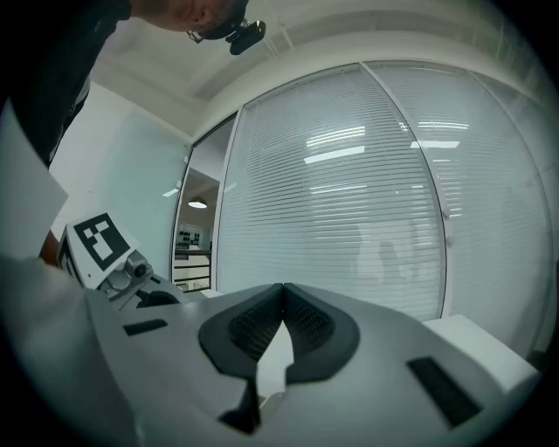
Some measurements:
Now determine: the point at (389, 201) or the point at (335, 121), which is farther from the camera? The point at (335, 121) is deeper.
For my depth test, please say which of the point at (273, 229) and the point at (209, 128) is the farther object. Farther: the point at (209, 128)
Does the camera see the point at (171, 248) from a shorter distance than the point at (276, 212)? no
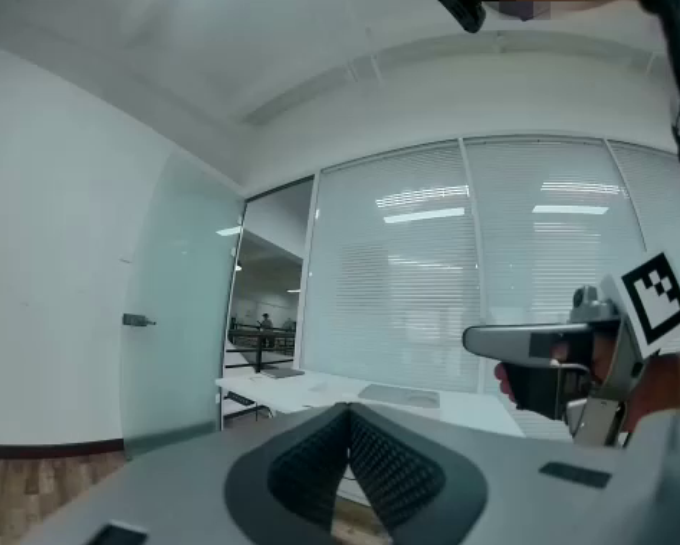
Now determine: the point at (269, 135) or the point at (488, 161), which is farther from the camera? The point at (269, 135) is deeper.
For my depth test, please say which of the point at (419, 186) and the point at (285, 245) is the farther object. Farther: the point at (285, 245)
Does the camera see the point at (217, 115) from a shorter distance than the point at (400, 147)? no
